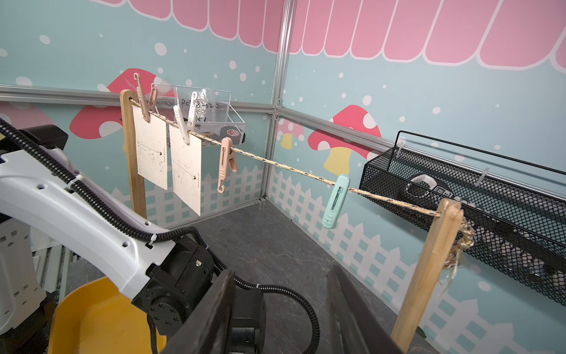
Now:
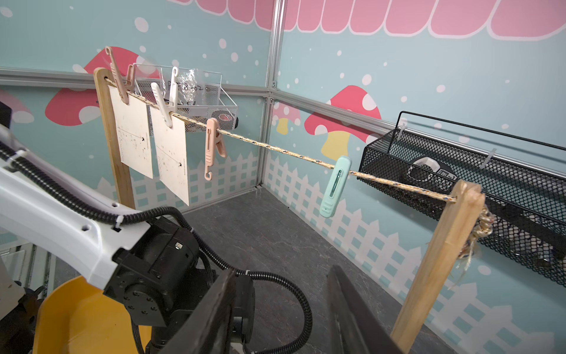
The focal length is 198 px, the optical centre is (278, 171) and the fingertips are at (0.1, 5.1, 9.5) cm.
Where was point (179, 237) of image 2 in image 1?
[199, 255]
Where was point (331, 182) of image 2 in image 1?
[332, 197]
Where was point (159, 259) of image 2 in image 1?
[183, 274]
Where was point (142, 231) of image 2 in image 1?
[169, 248]
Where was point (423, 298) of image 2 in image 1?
[415, 304]
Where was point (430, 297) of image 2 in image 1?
[421, 303]
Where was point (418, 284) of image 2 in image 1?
[411, 292]
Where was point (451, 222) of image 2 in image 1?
[436, 235]
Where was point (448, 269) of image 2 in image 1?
[436, 277]
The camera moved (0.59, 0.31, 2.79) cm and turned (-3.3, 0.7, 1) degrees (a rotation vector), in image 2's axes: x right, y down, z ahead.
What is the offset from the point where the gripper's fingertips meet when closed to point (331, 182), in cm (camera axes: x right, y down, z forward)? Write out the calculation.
Match in image 1: (332, 197)
Lens distortion: small
With the camera's turn undone = (332, 197) rotated by (3.3, -0.7, -1) degrees = (329, 184)
Disparity in x = 329 - 331 = -2 px, too small to triangulate
Estimated depth ≈ 19.0 cm
Right of the camera = (x - centre x) * depth / focal length = (331 - 278) * 19.0 / 198 = 5.1 cm
Down from the camera = (y - centre y) * depth / focal length = (182 - 171) * 19.0 / 198 = 1.1 cm
Offset = (right, down, depth) - fingertips = (5.1, 1.1, 19.0) - (0.1, 5.1, 9.5) = (5.0, -4.0, 9.5) cm
Between the fingers? no
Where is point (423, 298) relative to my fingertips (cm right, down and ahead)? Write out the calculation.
Match in image 1: (415, 304)
Lens distortion: small
With the camera's turn undone = (415, 304) rotated by (3.3, -0.7, -1) degrees = (409, 285)
Disparity in x = 409 - 423 = -14 px
Pixels from centre = 409 - 278 = 131 px
Depth = (focal length * move right - pixels from centre * move ahead) / disparity = (198 * 0.59 - 131 * 2.79) / (-14) = (116.82 - 365.49) / (-14) = -248.67 / (-14) = 17.8 cm
Right of the camera ≈ 13.1 cm
Down from the camera ≈ 10.7 cm
Offset = (right, down, depth) - fingertips = (13.1, 10.7, 17.8) - (0.1, 5.1, 9.5) = (13.0, 5.6, 8.3) cm
Between the fingers? no
